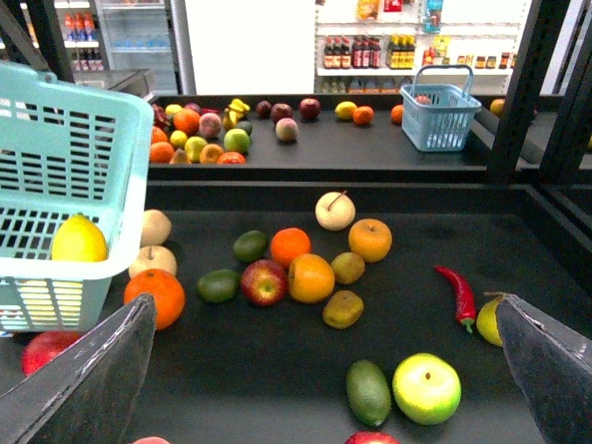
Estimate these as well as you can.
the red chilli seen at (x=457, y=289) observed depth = 27.8 in.
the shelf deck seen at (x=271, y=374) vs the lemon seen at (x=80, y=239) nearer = The lemon.
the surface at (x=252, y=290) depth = 26.6 in.
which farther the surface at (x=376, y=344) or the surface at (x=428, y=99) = The surface at (x=428, y=99).
